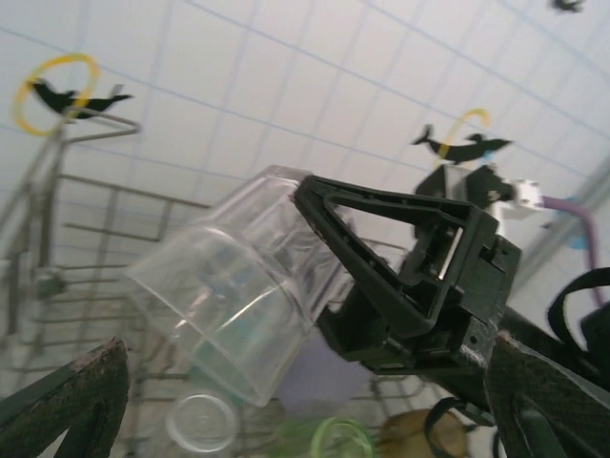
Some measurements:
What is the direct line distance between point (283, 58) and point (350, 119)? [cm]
12.2 centimeters.
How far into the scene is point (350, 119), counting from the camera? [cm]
49.9 centimeters.
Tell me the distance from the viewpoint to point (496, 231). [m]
0.164 meters.
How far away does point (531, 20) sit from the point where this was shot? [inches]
19.0 inches.
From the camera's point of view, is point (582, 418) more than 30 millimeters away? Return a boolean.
True
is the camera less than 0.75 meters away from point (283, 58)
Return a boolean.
True
